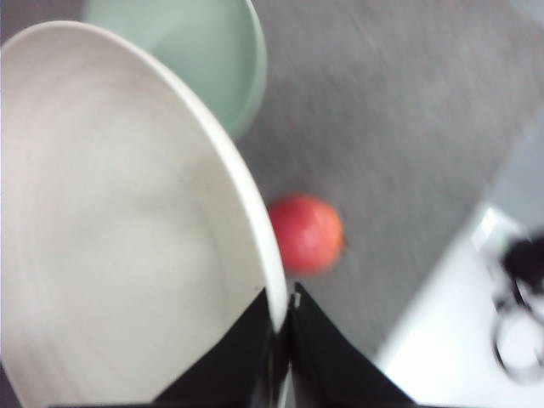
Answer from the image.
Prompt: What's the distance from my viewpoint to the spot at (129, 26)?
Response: 15.8 in.

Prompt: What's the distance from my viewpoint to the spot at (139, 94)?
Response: 5.8 in.

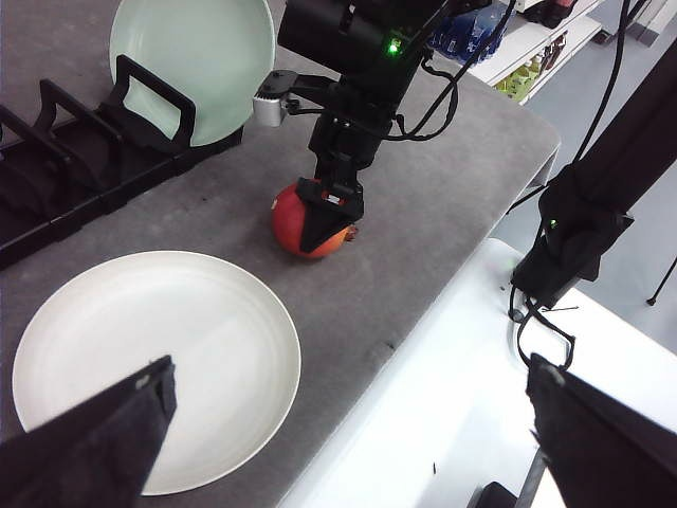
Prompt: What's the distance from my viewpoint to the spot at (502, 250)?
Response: 24.0 in.

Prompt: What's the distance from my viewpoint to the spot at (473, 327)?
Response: 20.1 in.

